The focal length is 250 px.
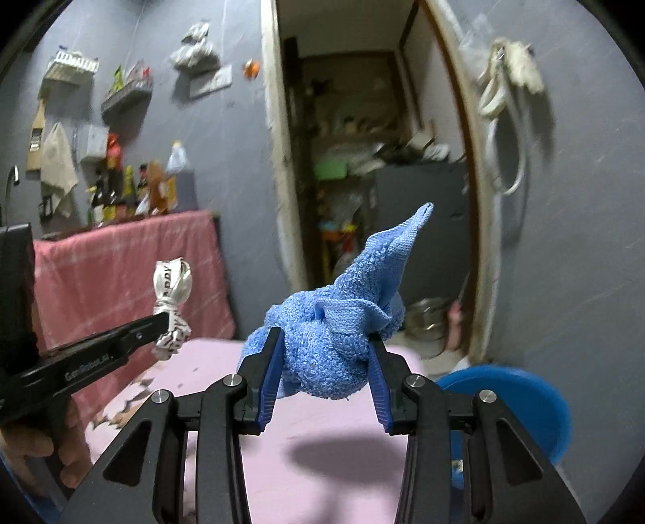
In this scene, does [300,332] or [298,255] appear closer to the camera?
[300,332]

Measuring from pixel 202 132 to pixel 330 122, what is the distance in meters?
1.400

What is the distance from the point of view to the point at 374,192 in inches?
43.66

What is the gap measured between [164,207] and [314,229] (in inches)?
40.47

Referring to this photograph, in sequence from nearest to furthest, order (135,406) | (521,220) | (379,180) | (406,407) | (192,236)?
(406,407), (135,406), (192,236), (521,220), (379,180)

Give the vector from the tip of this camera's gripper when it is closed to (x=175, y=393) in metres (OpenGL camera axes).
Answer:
(-0.214, -0.148, -0.158)

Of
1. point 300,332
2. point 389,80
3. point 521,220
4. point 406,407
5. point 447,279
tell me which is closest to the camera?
point 406,407

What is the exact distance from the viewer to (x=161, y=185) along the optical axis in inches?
24.82

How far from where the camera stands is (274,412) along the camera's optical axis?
261 mm

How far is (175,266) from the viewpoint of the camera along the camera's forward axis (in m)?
0.196

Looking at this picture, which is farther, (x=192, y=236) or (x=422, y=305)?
(x=422, y=305)

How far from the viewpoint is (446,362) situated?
3.123ft

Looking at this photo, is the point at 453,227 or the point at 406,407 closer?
the point at 406,407

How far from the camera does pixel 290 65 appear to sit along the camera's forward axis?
1.290 m

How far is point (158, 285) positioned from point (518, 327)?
3.427 ft

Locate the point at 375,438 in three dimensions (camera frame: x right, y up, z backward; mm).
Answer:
(58, -176, -207)

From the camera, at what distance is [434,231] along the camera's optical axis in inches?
42.96

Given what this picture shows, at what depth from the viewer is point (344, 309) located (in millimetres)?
108

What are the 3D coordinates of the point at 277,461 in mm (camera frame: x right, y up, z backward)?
(-42, -192, -188)

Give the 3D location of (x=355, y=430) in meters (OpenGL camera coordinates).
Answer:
(0.038, -0.174, -0.223)

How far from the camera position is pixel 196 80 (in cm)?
62.7

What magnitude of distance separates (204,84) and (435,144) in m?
1.366

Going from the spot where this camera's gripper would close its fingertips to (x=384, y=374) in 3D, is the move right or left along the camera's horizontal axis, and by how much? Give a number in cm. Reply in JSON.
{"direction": "right", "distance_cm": 2.2}

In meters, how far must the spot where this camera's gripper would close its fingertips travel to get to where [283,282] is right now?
0.704

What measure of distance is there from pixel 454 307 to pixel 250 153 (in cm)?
102.8

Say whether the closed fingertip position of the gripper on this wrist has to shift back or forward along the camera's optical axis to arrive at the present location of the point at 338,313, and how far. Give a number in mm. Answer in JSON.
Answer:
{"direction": "back", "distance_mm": 19}

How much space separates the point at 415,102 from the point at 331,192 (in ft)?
3.350
